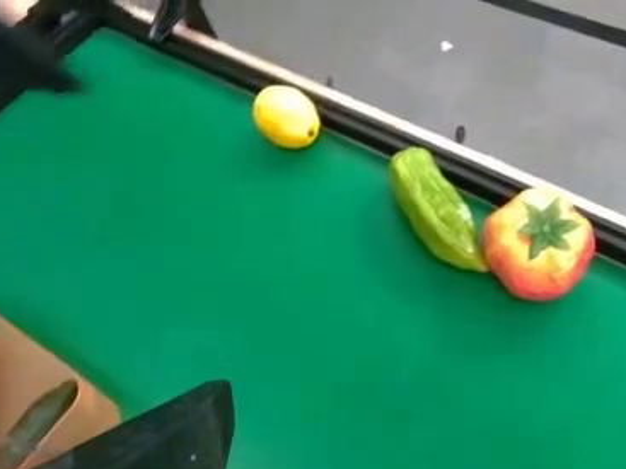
<question>Which would be the incorrect pick if the instruction was 'take the one on the right in this view', the loose lemon or the tomato near <536, 243>?</question>
<answer>The loose lemon.</answer>
<question>If the tomato near <536, 243> were exchanged with the cucumber, would the tomato near <536, 243> have to travel rightward in the camera's view?</question>
<answer>No.</answer>
<question>Horizontally in the camera view, the space between the loose lemon and the cucumber lies on which side of the cucumber, left or right?</question>
<answer>Left.</answer>
<question>Suppose the image is a map with north at the bottom. Is the loose lemon north of the cucumber?</question>
<answer>No.</answer>
<question>Starting a slow upward pan at the bottom of the picture, which would a viewer see before the other: the loose lemon or the tomato near <536, 243>?</question>
<answer>The tomato.</answer>
